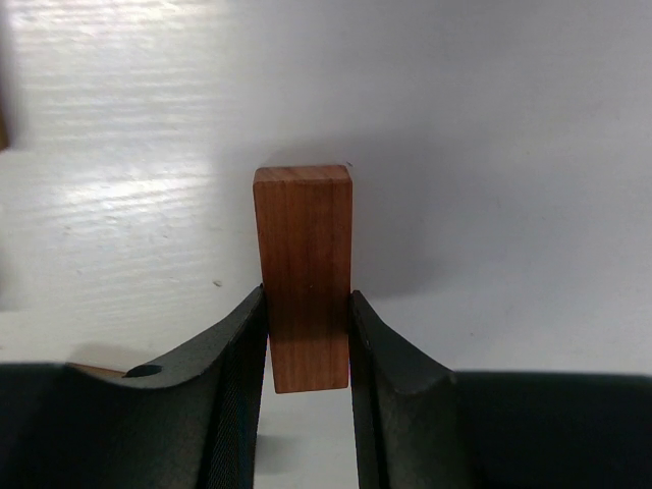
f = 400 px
<question>Depth reading at the long reddish-brown block at (304, 203)? Roughly is fine. Tell me briefly.</question>
<answer>The long reddish-brown block at (304, 203) lies at roughly 12 centimeters from the camera.</answer>
<question>Does the long reddish-brown block at (304, 203) fit in 1.6 centimeters of space side to side?</question>
<answer>No.</answer>
